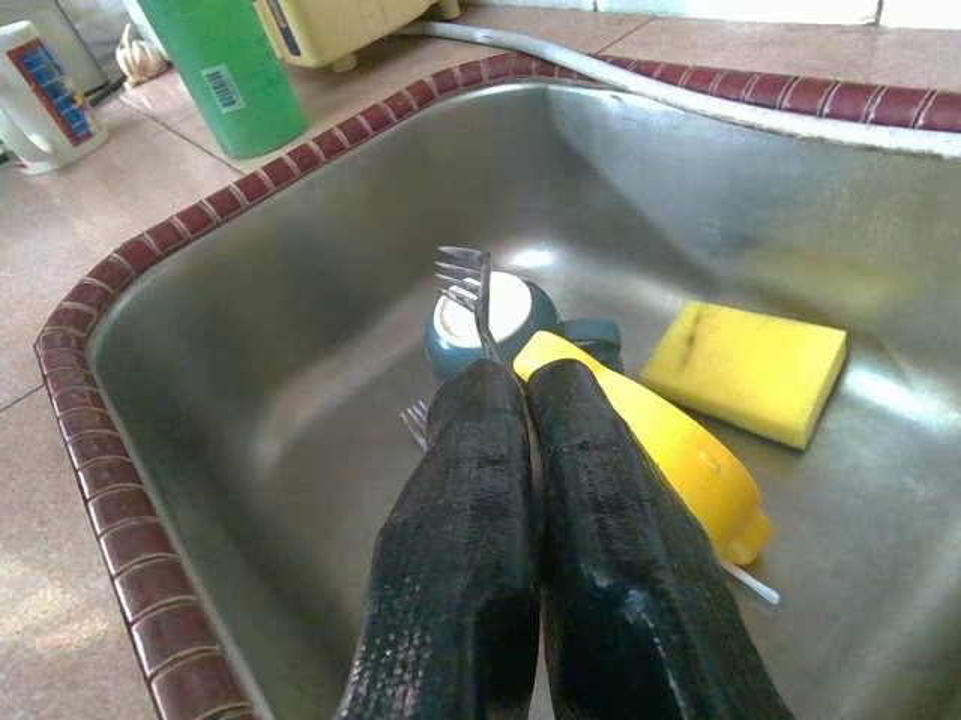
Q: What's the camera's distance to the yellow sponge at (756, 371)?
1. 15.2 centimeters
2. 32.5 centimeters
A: 2
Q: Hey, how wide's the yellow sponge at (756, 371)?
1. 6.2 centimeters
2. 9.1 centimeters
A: 2
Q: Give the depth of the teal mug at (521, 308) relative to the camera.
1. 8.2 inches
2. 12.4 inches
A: 2
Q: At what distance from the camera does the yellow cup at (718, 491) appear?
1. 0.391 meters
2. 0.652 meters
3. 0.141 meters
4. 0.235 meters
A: 4
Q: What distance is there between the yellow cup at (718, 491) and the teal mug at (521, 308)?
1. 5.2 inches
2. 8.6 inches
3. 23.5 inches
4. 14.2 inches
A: 1
